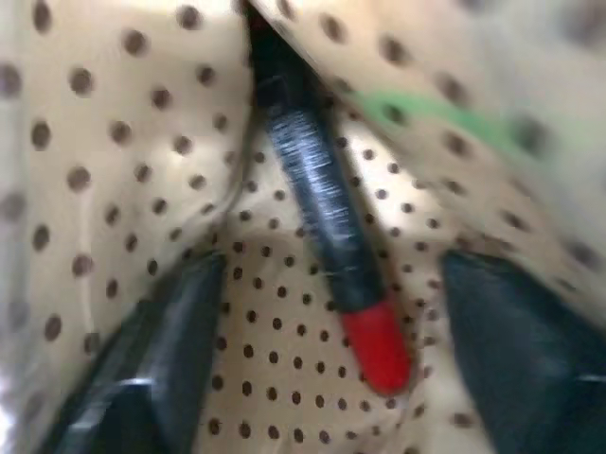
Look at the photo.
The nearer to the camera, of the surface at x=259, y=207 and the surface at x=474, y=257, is the surface at x=474, y=257.
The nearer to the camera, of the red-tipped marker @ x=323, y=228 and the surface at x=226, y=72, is the surface at x=226, y=72.
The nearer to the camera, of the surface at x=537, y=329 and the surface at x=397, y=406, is the surface at x=537, y=329.
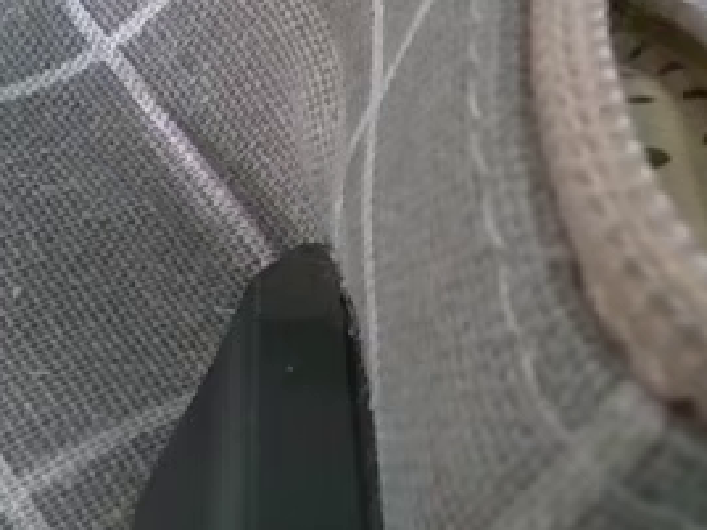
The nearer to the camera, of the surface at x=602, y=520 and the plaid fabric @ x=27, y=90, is the surface at x=602, y=520.
